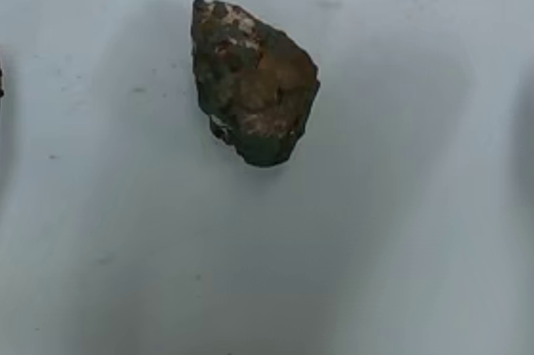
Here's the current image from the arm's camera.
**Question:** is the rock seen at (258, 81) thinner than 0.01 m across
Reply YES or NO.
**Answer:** NO

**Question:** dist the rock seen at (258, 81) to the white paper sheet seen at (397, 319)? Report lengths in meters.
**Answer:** Around 0.062 m, point to point.

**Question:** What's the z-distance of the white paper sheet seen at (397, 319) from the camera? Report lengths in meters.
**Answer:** Somewhere near 0.143 m.

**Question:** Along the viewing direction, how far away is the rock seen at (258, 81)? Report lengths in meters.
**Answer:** The rock seen at (258, 81) sits about 0.113 m away.

